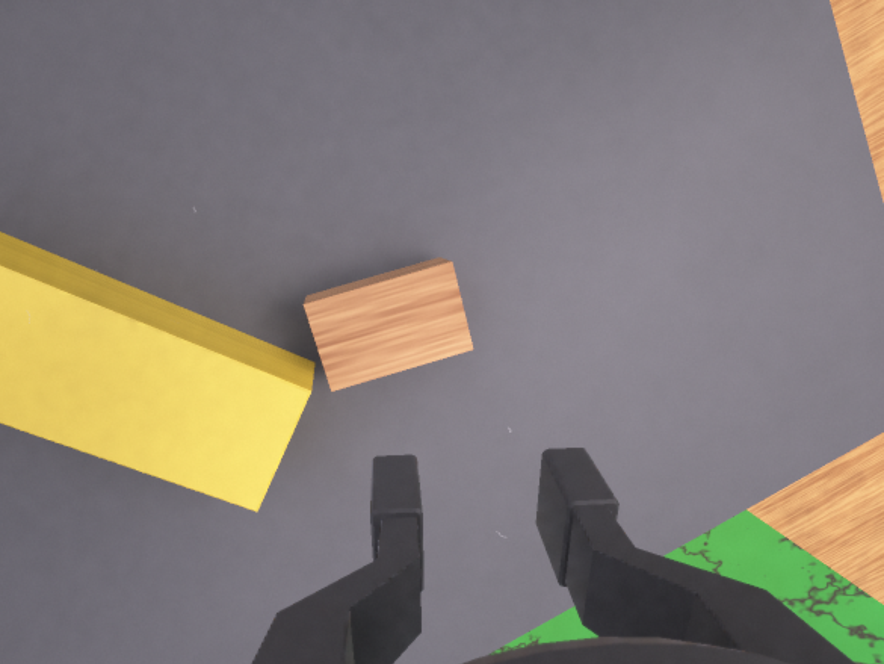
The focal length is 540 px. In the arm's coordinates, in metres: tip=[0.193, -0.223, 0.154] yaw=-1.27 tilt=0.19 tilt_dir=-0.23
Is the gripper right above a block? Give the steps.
Block: at (389, 322)
Where the gripper would land: (401, 348)
Offset right in the picture ~ -0.005 m
Offset up in the picture ~ 0.011 m
Picture right, in the arm's axes = (cos(yaw), sin(yaw)) = (cos(-1.27), sin(-1.27)) = (0.296, -0.955)
Picture up, in the arm's axes = (-sin(yaw), cos(yaw)) = (0.955, 0.296)
Move = offset right * picture right + offset up * picture up = -0.005 * (0.296, -0.955) + 0.011 * (0.955, 0.296) = (0.009, 0.008) m
Goal = tip + move = (0.193, -0.223) + (0.009, 0.008) = (0.202, -0.215) m
Distance to move = sqrt(0.009**2 + 0.008**2) = 0.012 m
Lined up (within 0.02 m)? 0.012 < 0.02, so yes
